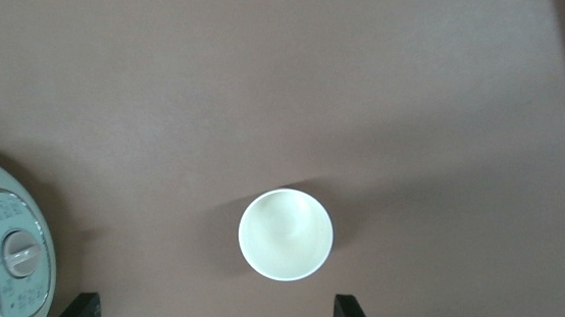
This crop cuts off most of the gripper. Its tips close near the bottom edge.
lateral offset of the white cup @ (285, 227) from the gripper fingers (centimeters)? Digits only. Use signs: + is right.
5.3
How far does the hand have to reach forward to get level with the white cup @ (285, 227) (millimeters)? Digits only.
232
